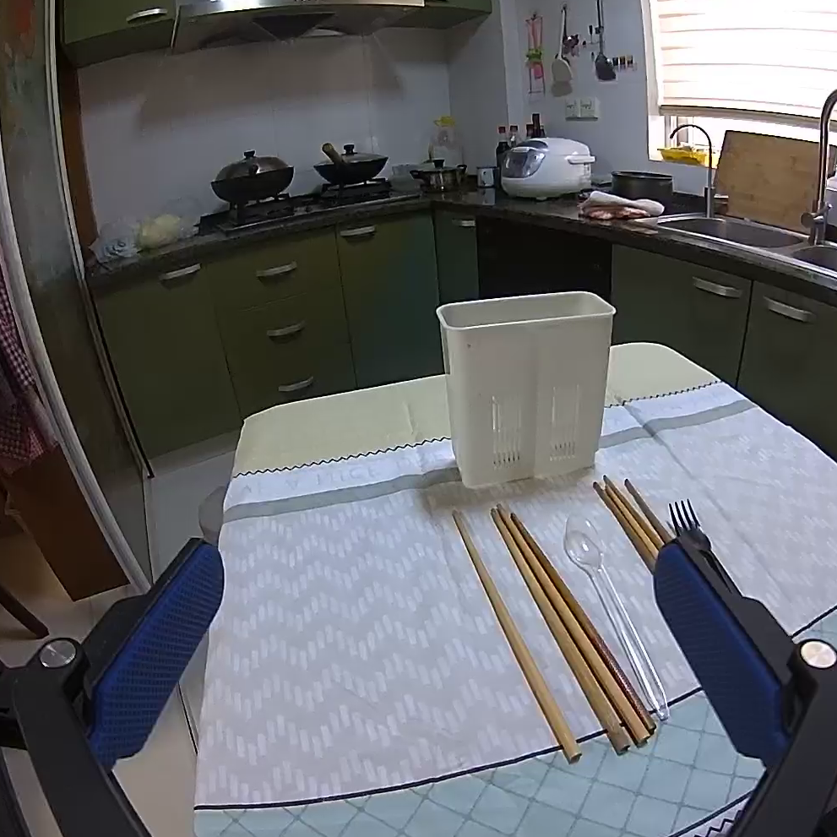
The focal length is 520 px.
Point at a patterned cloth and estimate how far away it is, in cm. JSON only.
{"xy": [2, 431], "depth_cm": 88.3}
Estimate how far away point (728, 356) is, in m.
1.00
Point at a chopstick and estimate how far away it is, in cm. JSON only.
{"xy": [533, 675], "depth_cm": 29.4}
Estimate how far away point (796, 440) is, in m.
0.48
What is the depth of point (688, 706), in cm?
25.4
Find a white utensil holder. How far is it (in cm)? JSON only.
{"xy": [528, 362], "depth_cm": 41.5}
